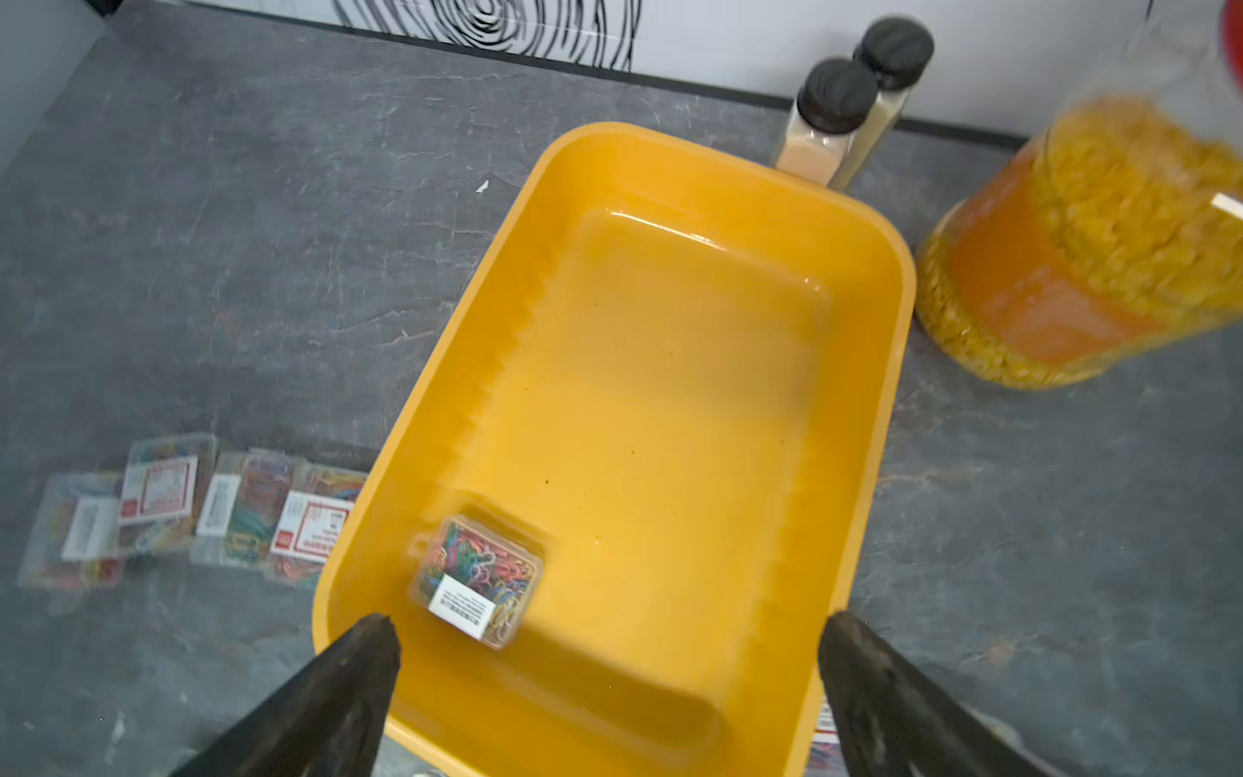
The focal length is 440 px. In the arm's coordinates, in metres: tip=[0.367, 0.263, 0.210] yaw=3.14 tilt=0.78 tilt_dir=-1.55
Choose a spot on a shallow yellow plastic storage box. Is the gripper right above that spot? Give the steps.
Shallow yellow plastic storage box: at (653, 392)
Spot straight below the gripper: (618, 574)
Offset right in the picture: about 0.026 m
Offset up in the picture: about 0.114 m
Picture right, in the arm's axes = (cos(yaw), sin(yaw)) = (cos(3.14), sin(3.14)) = (-1.000, 0.002)
Picture up, in the arm's axes = (-sin(yaw), cos(yaw)) = (-0.002, -1.000)
Move = offset right * picture right + offset up * picture up = 0.026 * (-1.000, 0.002) + 0.114 * (-0.002, -1.000) = (-0.026, -0.114) m
Goal = tip + move = (0.367, 0.263) + (-0.026, -0.114) = (0.341, 0.149) m
Length of the move = sqrt((-0.026)^2 + (-0.114)^2) = 0.117 m
Lined up (within 0.02 m)? 0.117 >= 0.02, so no
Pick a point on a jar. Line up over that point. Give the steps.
Jar: at (1085, 263)
Spot straight below the gripper: (618, 574)
Offset right in the picture: about 0.233 m
Offset up in the picture: about 0.142 m
Picture right, in the arm's axes = (cos(yaw), sin(yaw)) = (cos(3.14), sin(3.14)) = (-1.000, 0.002)
Picture up, in the arm's axes = (-sin(yaw), cos(yaw)) = (-0.002, -1.000)
Move = offset right * picture right + offset up * picture up = 0.233 * (-1.000, 0.002) + 0.142 * (-0.002, -1.000) = (-0.233, -0.142) m
Goal = tip + move = (0.367, 0.263) + (-0.233, -0.142) = (0.134, 0.121) m
Length of the move = sqrt((-0.233)^2 + (-0.142)^2) = 0.273 m
Lined up to begin with (within 0.02 m)? 0.273 >= 0.02, so no
